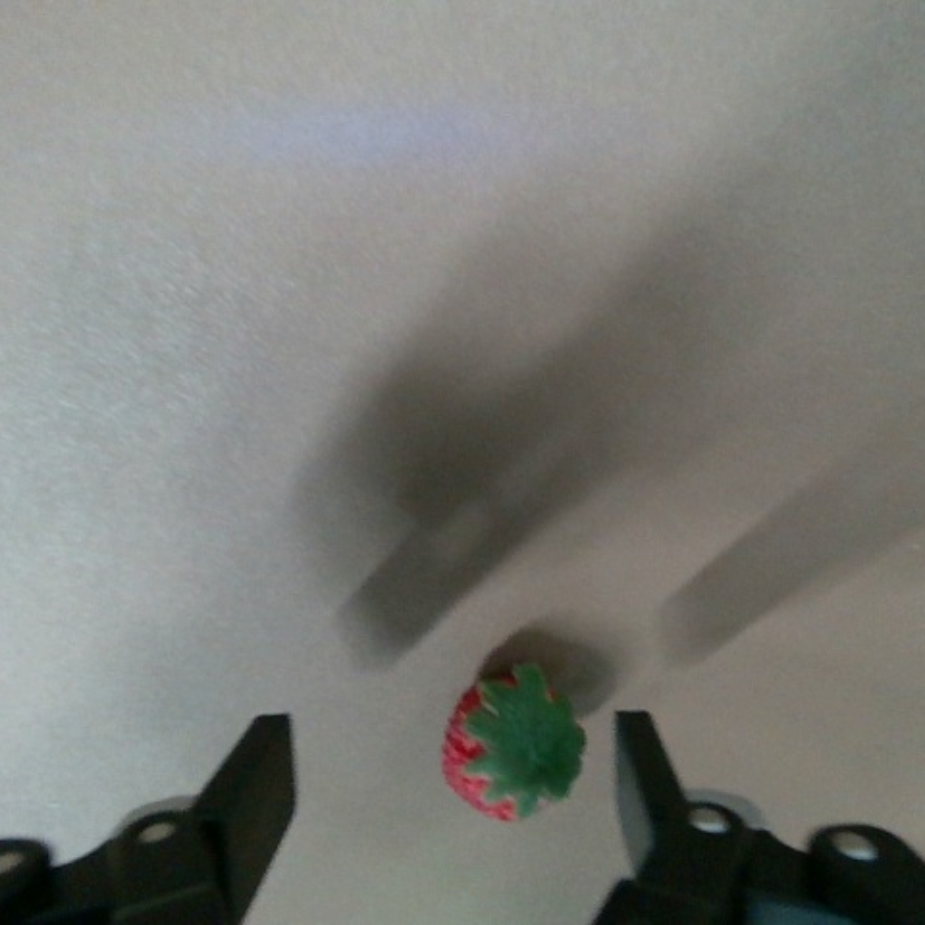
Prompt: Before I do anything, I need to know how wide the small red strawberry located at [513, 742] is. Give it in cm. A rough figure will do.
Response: about 3 centimeters

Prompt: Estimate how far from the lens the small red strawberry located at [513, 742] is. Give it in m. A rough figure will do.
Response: about 0.16 meters

